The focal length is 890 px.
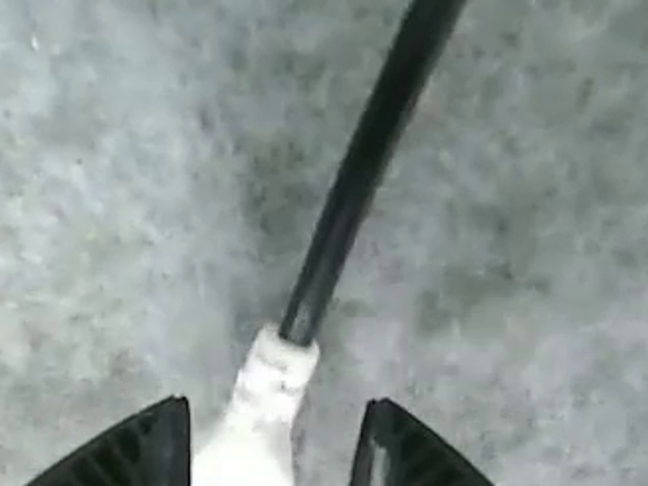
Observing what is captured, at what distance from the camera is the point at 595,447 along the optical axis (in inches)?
5.66

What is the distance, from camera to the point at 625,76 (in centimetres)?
11.8

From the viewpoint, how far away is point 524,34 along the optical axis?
11.6 centimetres

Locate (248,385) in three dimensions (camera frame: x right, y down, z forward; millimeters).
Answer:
(-11, 21, 129)

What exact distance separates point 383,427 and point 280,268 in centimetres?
2.7

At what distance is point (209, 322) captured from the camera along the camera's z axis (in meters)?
0.131

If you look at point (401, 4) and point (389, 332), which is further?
point (389, 332)

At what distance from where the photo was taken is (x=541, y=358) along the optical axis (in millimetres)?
136

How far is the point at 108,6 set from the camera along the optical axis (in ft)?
0.368

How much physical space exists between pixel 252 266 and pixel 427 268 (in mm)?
25

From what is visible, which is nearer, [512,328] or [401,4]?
[401,4]

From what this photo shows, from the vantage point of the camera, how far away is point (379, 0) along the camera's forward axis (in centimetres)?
11.3

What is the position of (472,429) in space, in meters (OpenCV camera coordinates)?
(0.024, 0.030, 0.142)

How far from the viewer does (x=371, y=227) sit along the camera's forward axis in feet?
0.413

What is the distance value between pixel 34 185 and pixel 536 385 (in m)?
0.080

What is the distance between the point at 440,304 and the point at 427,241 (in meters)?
0.011

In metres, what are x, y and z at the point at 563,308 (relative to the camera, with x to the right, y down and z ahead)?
(0.035, 0.010, 0.133)

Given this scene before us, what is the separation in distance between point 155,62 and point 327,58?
0.022 metres

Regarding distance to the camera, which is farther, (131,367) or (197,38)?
(131,367)

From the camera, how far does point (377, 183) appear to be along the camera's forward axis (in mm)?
122

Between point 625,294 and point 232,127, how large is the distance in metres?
0.061
